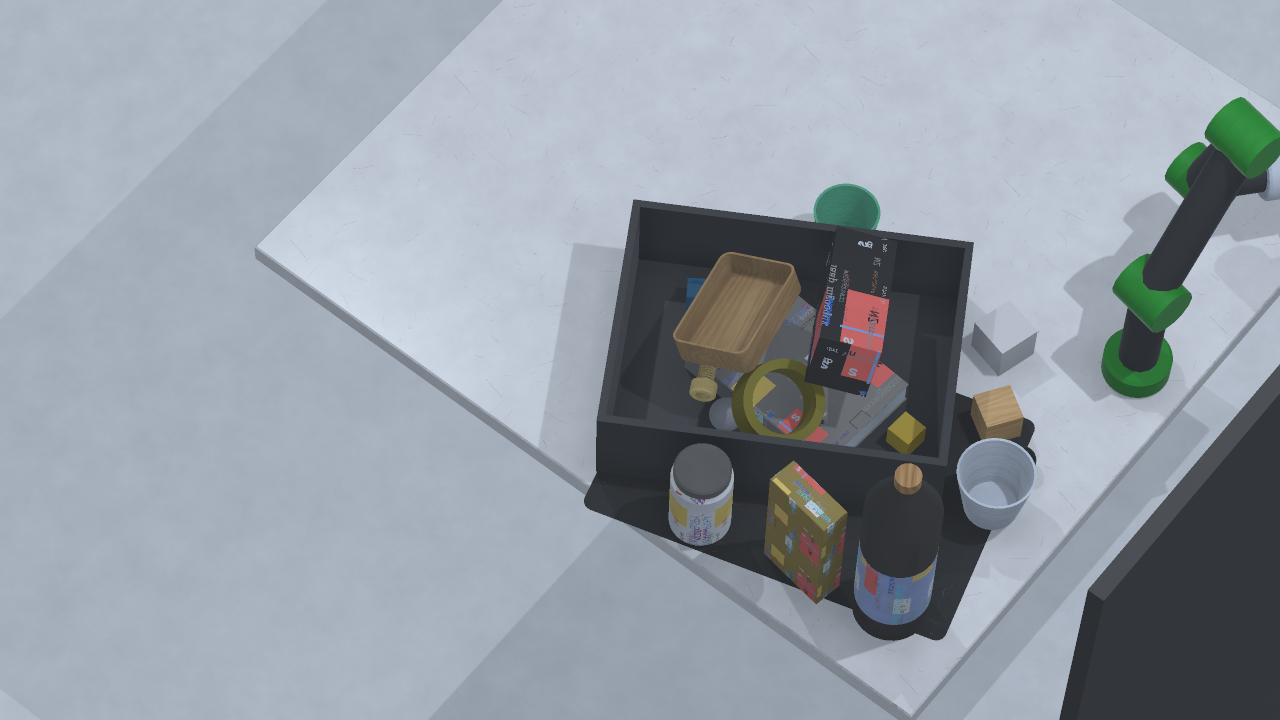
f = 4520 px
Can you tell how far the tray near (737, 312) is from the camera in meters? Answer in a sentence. That's 5.24m.
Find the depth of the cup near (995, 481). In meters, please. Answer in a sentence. The camera is 5.23m from the cup near (995, 481).
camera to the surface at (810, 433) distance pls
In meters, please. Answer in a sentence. That's 5.17m.
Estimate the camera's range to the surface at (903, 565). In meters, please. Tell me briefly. Roughly 4.97m from the viewpoint.
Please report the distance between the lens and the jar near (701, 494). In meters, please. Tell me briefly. About 5.08m from the camera.
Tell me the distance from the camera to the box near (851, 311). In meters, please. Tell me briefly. 5.15m.
